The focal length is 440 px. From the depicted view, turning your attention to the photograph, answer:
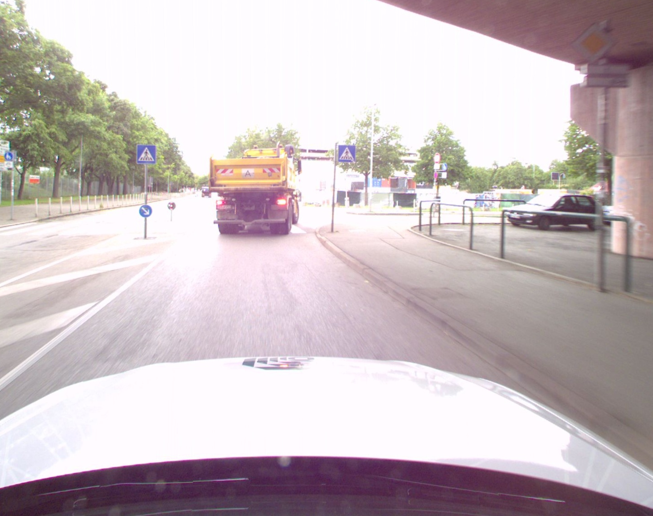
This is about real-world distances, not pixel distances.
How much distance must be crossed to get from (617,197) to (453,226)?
5789 mm

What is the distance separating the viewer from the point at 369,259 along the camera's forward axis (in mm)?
8887

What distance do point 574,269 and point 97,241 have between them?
1182 centimetres

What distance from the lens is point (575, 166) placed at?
3104cm

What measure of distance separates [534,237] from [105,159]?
45.0 meters

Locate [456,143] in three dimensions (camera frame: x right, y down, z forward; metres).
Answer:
(13.37, -11.96, 46.81)

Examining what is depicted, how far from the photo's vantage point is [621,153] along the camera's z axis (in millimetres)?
11650

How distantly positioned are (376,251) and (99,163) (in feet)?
148

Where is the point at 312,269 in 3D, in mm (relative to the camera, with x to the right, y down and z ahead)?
(-317, 179, 8369)

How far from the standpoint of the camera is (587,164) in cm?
3047

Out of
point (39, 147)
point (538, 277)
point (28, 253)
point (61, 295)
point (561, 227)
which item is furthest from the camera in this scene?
point (39, 147)

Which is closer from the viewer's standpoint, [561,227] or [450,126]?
[561,227]

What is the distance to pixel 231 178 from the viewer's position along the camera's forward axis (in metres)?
13.6

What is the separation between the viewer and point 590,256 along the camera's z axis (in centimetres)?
1086

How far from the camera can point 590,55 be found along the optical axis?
247 inches

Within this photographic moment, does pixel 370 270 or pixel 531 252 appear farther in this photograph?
pixel 531 252

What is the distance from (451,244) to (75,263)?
8737 millimetres

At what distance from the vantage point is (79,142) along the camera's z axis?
42961 mm

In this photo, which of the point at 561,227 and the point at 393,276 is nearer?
the point at 393,276

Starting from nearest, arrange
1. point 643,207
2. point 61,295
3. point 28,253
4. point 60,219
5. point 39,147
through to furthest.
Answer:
point 61,295 < point 28,253 < point 643,207 < point 60,219 < point 39,147

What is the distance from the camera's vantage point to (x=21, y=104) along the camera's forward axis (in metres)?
20.4

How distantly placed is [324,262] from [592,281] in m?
4.38

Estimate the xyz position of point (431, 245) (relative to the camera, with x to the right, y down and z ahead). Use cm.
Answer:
(252, -37, 1141)
